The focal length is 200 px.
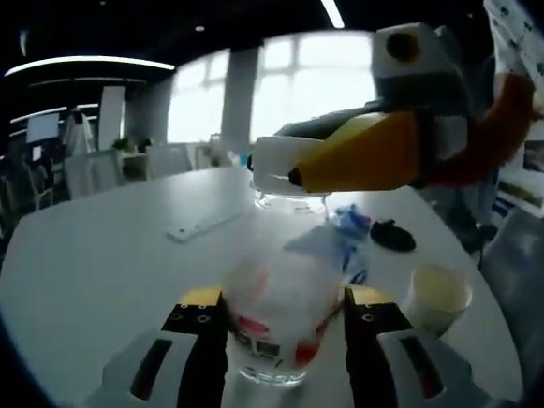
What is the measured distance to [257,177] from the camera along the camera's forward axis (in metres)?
0.07

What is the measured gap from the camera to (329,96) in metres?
2.20

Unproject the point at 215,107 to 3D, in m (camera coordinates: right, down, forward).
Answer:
(-0.989, -1.672, 3.062)

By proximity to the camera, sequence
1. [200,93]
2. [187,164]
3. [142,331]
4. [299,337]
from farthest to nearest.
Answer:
1. [200,93]
2. [187,164]
3. [142,331]
4. [299,337]

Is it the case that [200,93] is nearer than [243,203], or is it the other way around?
[243,203]

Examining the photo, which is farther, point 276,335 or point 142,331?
point 142,331

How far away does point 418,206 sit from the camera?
65.7 cm

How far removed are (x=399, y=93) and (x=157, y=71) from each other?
536.9 cm

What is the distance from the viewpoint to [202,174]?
95.2cm

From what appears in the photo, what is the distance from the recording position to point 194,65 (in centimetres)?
307.4

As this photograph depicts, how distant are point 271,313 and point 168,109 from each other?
15.530 feet

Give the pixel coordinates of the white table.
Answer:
(94, 273)

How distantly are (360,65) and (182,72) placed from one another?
11.546 feet

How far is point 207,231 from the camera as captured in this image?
1.240ft

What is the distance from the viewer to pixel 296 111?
8.074ft

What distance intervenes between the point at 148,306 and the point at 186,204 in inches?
14.83

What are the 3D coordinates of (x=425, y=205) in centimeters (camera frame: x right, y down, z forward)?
(66.6, 0.6, 67.8)

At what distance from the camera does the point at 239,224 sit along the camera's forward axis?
424mm
